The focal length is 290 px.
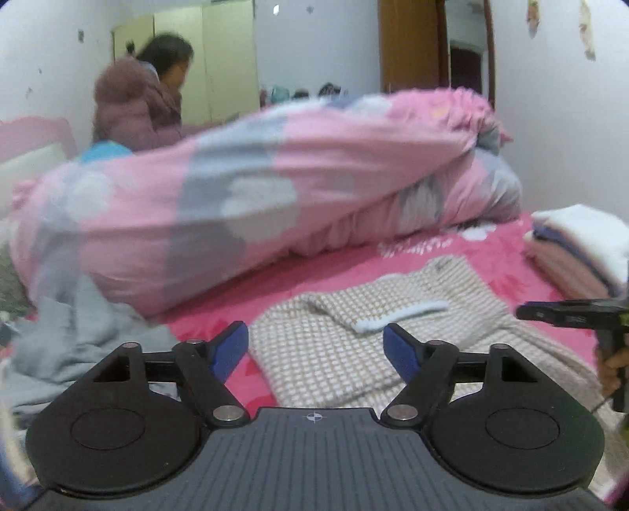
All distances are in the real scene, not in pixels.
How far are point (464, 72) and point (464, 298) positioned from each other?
111.78 inches

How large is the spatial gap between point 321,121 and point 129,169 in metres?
0.354

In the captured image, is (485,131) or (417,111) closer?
(417,111)

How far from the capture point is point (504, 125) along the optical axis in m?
1.605

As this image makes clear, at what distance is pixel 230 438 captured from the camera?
0.171 ft

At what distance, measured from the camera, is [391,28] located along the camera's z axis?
1716mm

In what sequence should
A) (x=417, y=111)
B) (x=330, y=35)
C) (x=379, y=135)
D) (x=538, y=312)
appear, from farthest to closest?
(x=330, y=35) → (x=417, y=111) → (x=379, y=135) → (x=538, y=312)

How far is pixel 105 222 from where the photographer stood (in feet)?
1.312

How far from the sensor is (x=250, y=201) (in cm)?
45.8

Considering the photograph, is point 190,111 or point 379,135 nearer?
point 379,135

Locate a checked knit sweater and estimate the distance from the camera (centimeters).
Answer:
[322,354], 40.2 centimeters

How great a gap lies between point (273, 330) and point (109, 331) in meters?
0.264

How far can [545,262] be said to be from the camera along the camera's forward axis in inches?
21.47

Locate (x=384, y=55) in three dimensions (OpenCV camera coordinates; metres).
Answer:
(0.529, -1.557, 1.823)

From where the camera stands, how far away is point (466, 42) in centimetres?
204.5

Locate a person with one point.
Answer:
(142,102)

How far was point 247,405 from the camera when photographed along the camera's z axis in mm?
357

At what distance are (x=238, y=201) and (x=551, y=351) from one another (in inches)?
22.49

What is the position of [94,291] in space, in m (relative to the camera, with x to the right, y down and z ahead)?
(-0.369, 0.055, 0.391)
